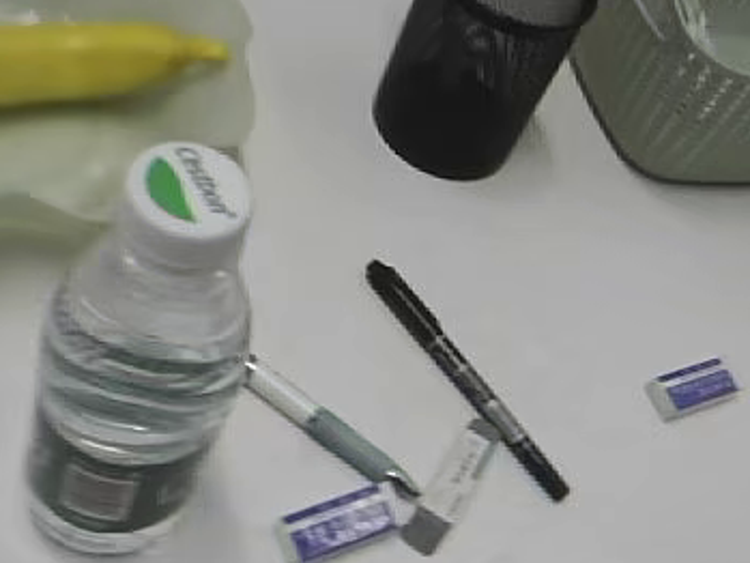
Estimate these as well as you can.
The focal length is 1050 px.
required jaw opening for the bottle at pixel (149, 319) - 6 cm
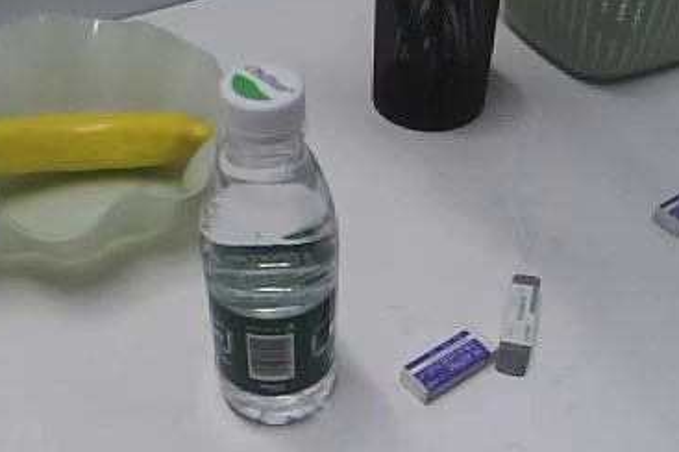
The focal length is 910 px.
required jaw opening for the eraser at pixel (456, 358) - 2 cm
